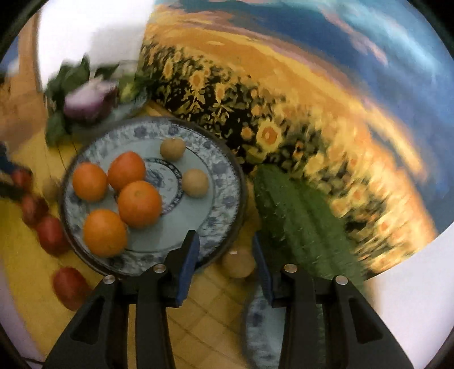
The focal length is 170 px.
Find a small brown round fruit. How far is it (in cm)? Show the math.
Location: (194, 181)
Edge pixels: (195, 168), (195, 197)
Span in the image = 197 - 168 = 29 px
Real span ~ 2.4 cm
Distance = focal length * real span / span in the image = 170 * 2.4 / 29 = 14.1 cm
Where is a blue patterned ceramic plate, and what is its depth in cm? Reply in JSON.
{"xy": [215, 215], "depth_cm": 14.7}
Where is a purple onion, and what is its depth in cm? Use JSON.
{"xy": [90, 103], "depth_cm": 12.5}
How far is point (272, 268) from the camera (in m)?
0.078
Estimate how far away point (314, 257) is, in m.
0.099
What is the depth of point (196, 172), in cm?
14.4
